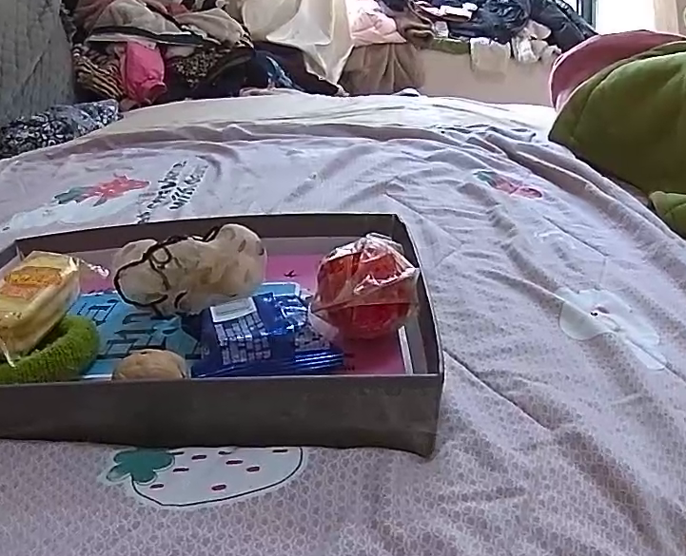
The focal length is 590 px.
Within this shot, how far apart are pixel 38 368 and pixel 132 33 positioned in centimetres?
188.0

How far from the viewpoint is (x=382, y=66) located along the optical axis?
261.9cm

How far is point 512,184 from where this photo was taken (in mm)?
625

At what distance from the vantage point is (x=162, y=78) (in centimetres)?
177.9

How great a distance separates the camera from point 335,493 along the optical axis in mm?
196

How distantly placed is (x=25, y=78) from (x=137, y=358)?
147.7 cm

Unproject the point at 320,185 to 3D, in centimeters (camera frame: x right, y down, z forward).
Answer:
(-2.2, -9.6, 60.3)

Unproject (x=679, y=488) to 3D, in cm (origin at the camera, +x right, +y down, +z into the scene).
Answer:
(13.3, 7.0, 18.9)

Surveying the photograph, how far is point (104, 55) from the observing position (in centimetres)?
175.2

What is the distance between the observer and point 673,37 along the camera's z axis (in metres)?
0.705

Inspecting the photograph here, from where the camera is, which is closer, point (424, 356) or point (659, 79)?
point (424, 356)

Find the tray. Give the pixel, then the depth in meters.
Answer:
(140, 418), 0.220 meters

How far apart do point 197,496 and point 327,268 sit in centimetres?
12.8

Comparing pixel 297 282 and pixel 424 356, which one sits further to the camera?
pixel 297 282

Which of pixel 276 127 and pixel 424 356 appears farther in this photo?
pixel 276 127

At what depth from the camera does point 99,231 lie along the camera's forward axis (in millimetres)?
424

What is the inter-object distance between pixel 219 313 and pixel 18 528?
13.9 centimetres

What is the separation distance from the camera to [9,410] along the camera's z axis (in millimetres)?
219
